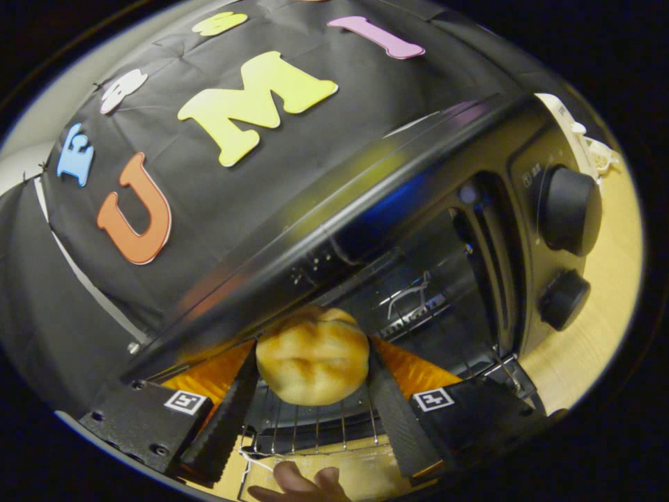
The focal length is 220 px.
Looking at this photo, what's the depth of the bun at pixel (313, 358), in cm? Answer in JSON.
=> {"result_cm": 10.4}
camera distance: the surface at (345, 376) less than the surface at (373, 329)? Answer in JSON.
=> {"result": true}
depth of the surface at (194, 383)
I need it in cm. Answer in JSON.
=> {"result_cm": 7.0}
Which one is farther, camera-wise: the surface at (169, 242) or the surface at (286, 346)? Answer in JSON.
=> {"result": "surface at (169, 242)"}
